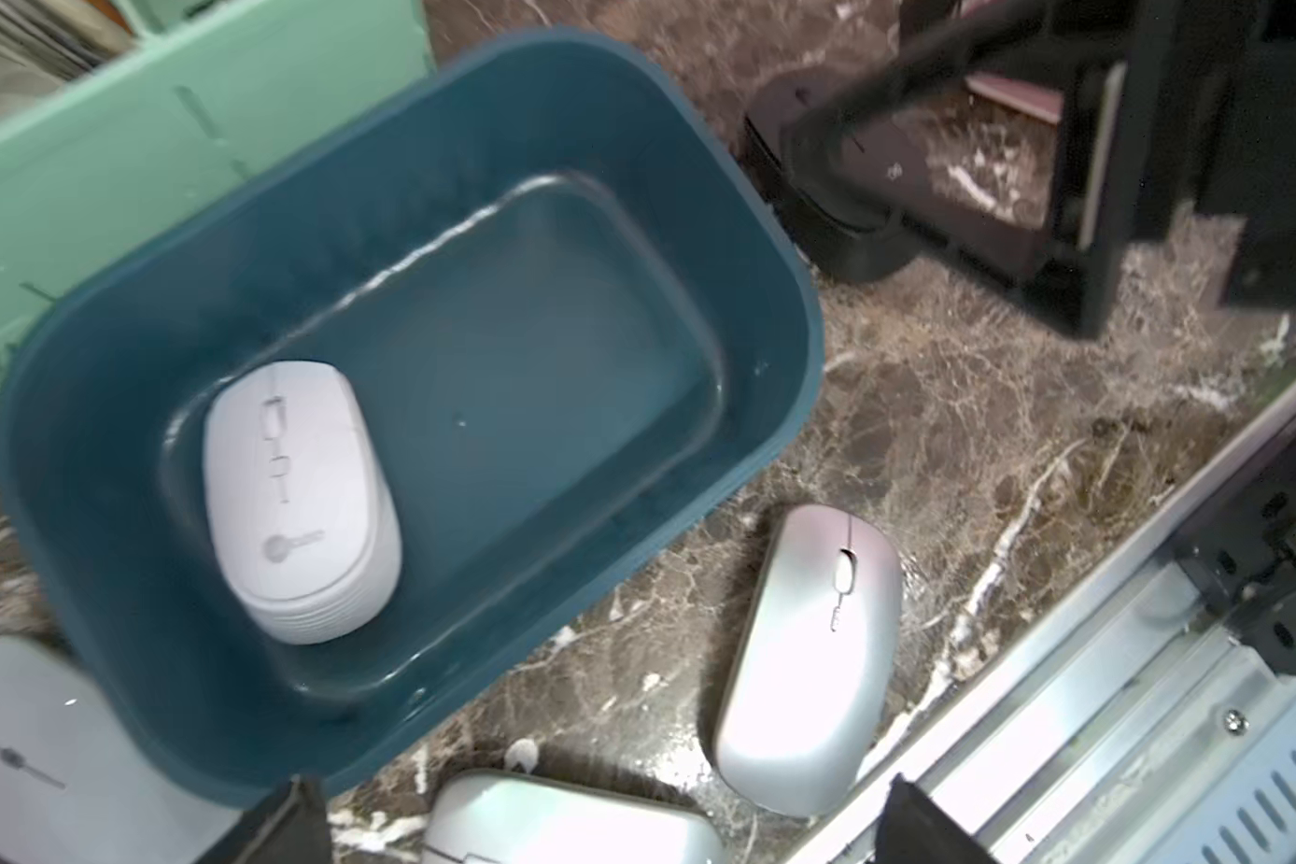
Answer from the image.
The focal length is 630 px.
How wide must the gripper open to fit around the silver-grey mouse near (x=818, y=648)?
5.7 cm
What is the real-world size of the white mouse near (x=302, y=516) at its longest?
9.9 cm
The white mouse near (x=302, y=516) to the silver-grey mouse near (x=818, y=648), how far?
19.6 cm
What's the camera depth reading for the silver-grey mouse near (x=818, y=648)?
23.9 cm
